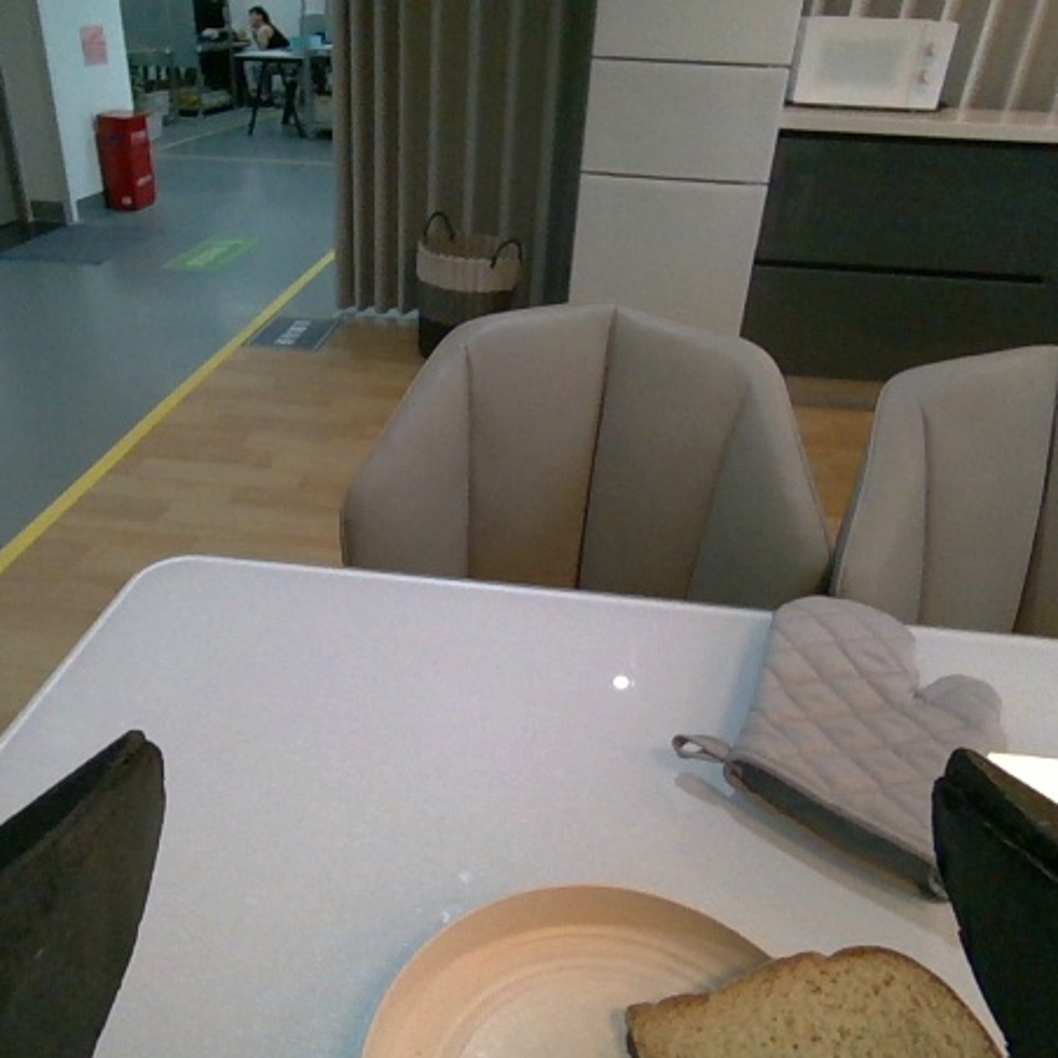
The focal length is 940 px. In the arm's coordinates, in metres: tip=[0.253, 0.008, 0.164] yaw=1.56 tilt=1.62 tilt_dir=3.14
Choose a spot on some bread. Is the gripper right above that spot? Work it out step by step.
Bread: pixel (850, 1035)
Going straight down, the gripper lands: below the image
Offset right in the image ≈ 0.173 m
Offset up in the image ≈ 0.189 m
Image right, in the arm's axes = (cos(yaw), sin(yaw)) = (cos(1.56), sin(1.56)) = (0.011, 1.000)
Image up, in the arm's axes = (-sin(yaw), cos(yaw)) = (-1.000, 0.011)
Move = offset right × image right + offset up × image up = 0.173 × (0.011, 1.000) + 0.189 × (-1.000, 0.011) = (-0.187, 0.175) m
Goal = tip + move = (0.253, 0.008) + (-0.187, 0.175) = (0.066, 0.183) m
Distance to move = √((-0.187)² + 0.175²) = 0.256 m
Lined up (within 0.02 m)? 0.256 ≥ 0.02, so no
